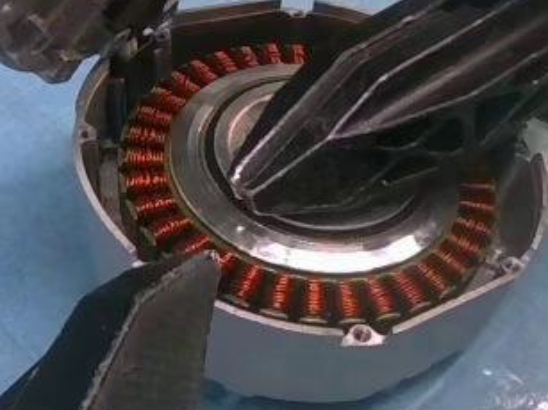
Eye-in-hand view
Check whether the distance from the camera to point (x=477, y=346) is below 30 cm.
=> yes
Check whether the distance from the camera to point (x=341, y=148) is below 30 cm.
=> yes
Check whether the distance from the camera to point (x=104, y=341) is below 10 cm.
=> yes
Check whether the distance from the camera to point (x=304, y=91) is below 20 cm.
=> yes
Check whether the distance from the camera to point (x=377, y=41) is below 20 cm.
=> yes
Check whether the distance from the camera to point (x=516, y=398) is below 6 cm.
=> no
